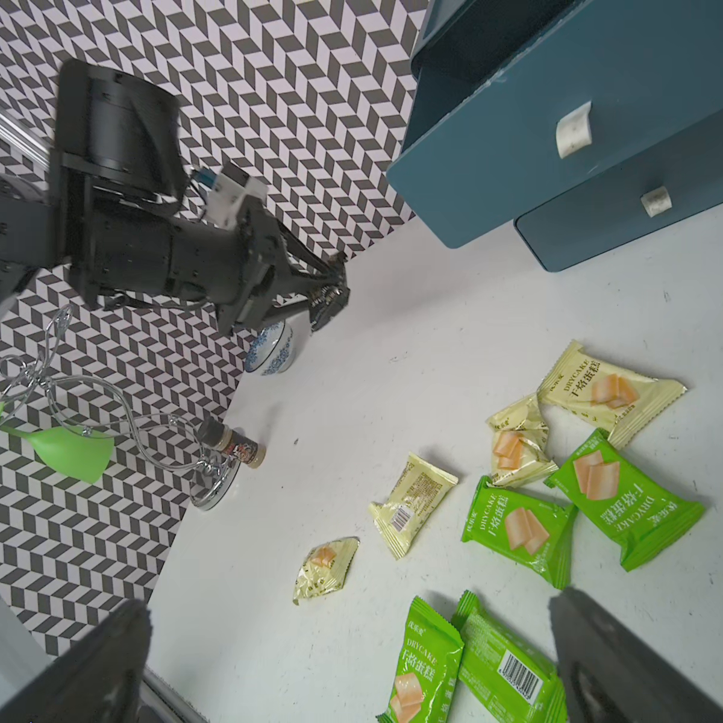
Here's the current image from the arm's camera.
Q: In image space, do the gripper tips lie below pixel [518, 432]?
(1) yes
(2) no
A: 1
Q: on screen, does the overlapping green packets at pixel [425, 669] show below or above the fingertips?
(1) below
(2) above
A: 1
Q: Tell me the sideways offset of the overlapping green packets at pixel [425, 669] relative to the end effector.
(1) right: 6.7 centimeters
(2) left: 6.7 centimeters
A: 1
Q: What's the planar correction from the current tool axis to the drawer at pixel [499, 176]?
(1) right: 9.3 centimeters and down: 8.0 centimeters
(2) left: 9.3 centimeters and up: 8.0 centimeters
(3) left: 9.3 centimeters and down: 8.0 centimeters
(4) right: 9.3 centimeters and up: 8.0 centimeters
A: 4
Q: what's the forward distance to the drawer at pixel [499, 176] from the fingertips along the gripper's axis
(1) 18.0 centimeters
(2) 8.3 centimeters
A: 1
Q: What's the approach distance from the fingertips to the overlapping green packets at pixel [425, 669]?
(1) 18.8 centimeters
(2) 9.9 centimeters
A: 2
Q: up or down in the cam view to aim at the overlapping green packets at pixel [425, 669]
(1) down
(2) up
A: 1
